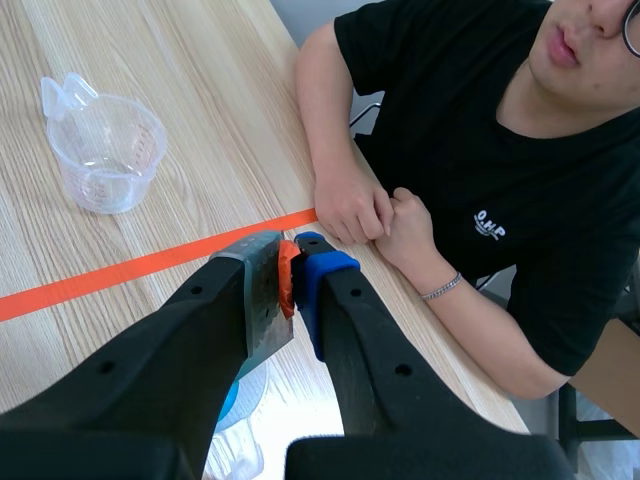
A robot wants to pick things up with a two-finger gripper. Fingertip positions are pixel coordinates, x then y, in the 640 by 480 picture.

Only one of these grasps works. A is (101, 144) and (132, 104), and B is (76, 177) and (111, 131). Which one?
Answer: A

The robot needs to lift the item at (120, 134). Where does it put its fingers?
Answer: [[64, 207], [94, 165]]

